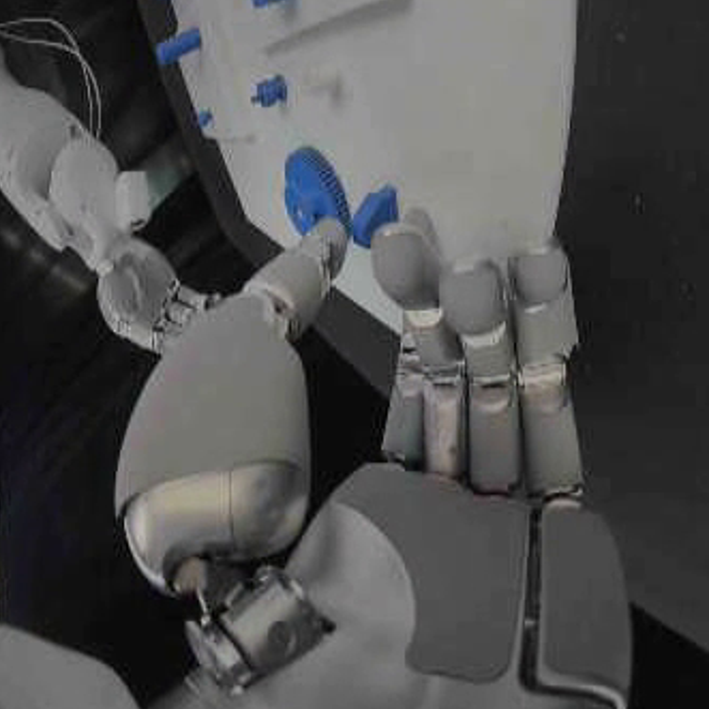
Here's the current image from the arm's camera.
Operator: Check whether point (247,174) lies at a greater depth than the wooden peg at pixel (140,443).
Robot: I can't find the wooden peg in this picture.
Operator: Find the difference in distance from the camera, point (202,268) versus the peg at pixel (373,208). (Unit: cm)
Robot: about 109.8 centimetres
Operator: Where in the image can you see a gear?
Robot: (311,187)
